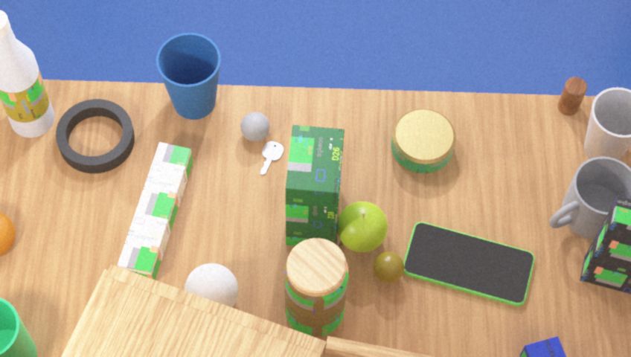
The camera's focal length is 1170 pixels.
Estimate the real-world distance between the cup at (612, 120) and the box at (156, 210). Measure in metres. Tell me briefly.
0.62 m
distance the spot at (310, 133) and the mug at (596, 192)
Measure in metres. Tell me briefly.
roughly 0.41 m
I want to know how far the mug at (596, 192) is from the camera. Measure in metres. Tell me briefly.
1.56 m, roughly.
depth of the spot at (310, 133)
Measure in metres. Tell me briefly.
Somewhere near 1.41 m.
